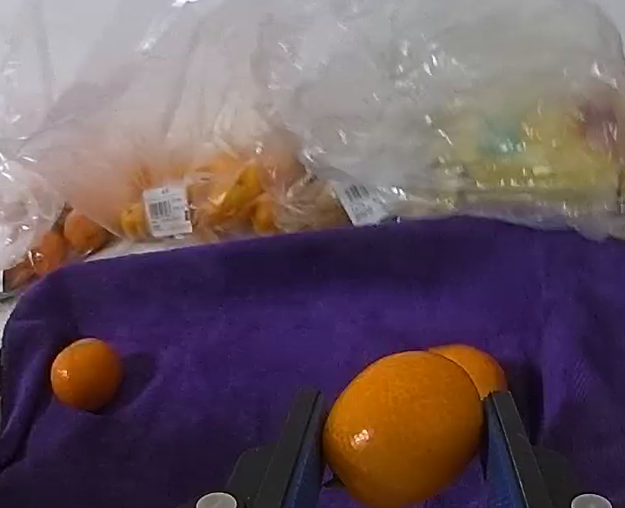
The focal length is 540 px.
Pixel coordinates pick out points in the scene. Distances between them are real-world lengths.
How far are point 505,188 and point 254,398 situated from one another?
154mm

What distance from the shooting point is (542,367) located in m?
0.188

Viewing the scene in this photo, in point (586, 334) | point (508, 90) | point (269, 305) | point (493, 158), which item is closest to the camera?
point (586, 334)

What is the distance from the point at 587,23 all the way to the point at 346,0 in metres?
0.078

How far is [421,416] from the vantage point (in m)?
0.101

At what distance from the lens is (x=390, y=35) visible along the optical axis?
14.9cm

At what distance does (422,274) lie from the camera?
26.5cm

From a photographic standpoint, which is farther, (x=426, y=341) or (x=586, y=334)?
(x=426, y=341)

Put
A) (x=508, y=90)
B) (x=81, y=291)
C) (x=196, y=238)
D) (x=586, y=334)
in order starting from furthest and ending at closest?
(x=196, y=238)
(x=81, y=291)
(x=508, y=90)
(x=586, y=334)

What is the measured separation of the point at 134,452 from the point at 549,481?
217 mm

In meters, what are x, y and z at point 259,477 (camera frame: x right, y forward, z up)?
(-0.010, 0.087, -0.038)

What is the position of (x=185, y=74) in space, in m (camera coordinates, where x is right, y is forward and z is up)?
(-0.074, 0.286, 0.100)

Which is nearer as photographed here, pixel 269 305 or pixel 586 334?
pixel 586 334

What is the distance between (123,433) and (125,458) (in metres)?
0.018

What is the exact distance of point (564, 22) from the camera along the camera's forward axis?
0.144m

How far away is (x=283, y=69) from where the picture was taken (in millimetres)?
275

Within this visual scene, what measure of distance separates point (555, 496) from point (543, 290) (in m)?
0.152

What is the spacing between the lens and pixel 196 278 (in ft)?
1.036

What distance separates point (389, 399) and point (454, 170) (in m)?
0.172

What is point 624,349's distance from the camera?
0.187 metres

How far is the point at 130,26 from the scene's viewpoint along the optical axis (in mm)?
239

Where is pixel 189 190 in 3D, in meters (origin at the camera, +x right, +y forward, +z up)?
(-0.090, 0.379, 0.045)

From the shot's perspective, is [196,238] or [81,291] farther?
[196,238]
